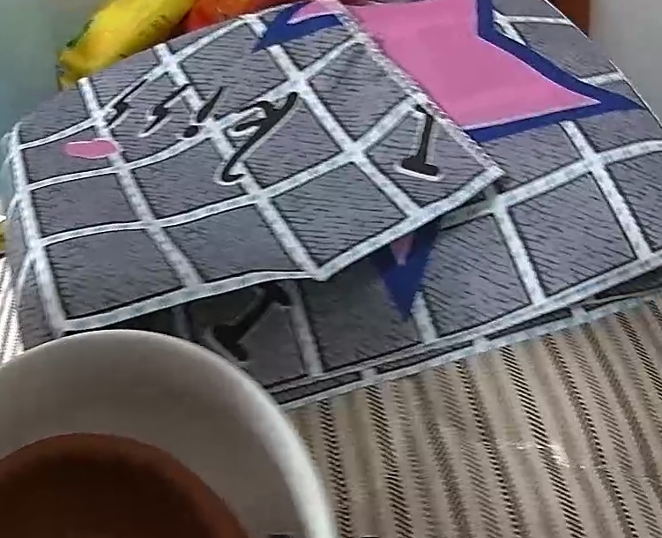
If I'm looking through this camera, how far away is pixel <354, 474>?
The scene depth at pixel <354, 474> is 0.150 m.

I'd like to know the distance between pixel <576, 429> and pixel <589, 11>.
In the real scene, pixel <576, 429> and pixel <589, 11> are separated by 0.379 m, point to point.

Pixel <401, 85> is how far from the camera?
The distance between the camera and pixel <401, 85> comes out to 0.199 m.

Which lies at the greater depth: pixel <589, 11> or pixel <576, 429>?
Of pixel <589, 11> and pixel <576, 429>, the more distant from the viewpoint is pixel <589, 11>.

